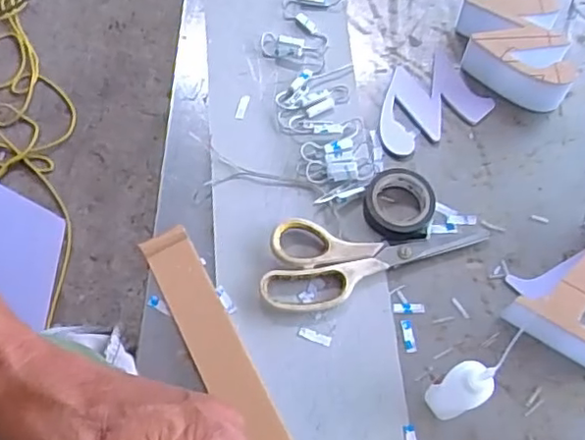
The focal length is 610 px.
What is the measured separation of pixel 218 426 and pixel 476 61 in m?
0.448

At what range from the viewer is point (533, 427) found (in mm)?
452

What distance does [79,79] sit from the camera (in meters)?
1.526

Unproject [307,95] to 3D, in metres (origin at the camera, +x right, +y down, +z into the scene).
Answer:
(0.014, -0.114, 0.564)

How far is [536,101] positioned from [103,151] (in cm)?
110.4

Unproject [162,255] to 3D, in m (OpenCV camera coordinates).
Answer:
(-0.108, 0.030, 0.510)

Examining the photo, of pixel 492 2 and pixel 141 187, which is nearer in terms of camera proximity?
pixel 492 2

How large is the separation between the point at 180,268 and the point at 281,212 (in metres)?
0.097

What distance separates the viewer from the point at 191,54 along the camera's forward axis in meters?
0.601

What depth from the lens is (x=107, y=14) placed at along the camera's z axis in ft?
5.298

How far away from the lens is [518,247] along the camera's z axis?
1.669ft

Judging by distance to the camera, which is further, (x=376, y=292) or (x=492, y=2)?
(x=492, y=2)

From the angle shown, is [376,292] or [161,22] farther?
[161,22]

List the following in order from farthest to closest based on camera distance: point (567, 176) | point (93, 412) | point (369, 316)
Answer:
point (567, 176), point (369, 316), point (93, 412)

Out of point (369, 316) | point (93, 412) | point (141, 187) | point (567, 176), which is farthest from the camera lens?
point (141, 187)

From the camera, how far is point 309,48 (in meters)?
0.584

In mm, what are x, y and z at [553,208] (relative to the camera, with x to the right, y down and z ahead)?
(223, -10, 524)

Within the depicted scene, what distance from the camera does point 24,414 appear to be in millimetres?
221

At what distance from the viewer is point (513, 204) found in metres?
0.526

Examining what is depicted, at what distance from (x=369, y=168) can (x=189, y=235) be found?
16.5 cm

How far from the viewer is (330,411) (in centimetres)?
45.6

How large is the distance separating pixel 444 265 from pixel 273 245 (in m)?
0.141

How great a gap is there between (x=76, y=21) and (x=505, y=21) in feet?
4.352
